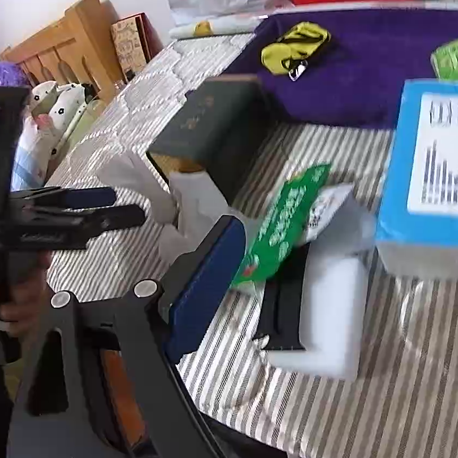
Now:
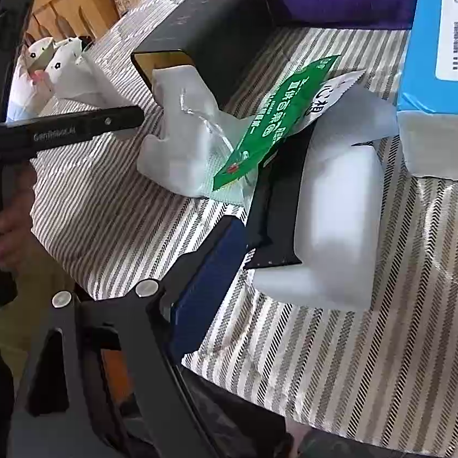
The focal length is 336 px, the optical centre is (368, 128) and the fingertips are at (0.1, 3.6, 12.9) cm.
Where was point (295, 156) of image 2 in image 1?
[297, 263]
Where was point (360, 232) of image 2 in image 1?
[349, 330]
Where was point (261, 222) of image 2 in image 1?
[273, 319]
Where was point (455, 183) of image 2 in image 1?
[425, 280]
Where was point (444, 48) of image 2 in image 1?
[416, 178]
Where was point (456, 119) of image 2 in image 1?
[421, 247]
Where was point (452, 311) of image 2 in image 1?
[421, 378]
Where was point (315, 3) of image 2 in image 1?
[310, 102]
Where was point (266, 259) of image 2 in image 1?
[278, 345]
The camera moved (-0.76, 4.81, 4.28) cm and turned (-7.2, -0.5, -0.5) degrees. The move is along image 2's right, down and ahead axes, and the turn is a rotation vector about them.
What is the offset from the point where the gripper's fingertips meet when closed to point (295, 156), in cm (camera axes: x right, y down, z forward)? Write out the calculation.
Same point in image 1: (297, 263)
Lens distortion: too large to triangulate
Estimated depth ≈ 17.3 cm
Right of the camera = (x - centre x) · depth / focal length = (295 - 368) · 17.3 / 336 = -3.8 cm
Down from the camera = (y - centre y) · depth / focal length = (156 - 128) · 17.3 / 336 = 1.4 cm
From the fingertips = (right, down, depth) - fingertips = (-3.8, 1.4, 17.3) - (0.1, 3.6, 12.9) = (-3.9, -2.2, 4.4) cm
If I closed now, would that point be between the fingertips? no
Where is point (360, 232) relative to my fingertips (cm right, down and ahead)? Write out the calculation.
Same point in image 1: (349, 330)
Lens distortion: too large to triangulate
Estimated depth ≈ 14.4 cm
Right of the camera = (x - centre x) · depth / focal length = (360 - 368) · 14.4 / 336 = -0.3 cm
Down from the camera = (y - centre y) · depth / focal length = (232 - 128) · 14.4 / 336 = 4.5 cm
From the fingertips = (right, down, depth) - fingertips = (-0.3, 4.5, 14.4) - (0.1, 3.6, 12.9) = (-0.4, 0.9, 1.5) cm
If I closed now, would that point be between the fingertips? maybe
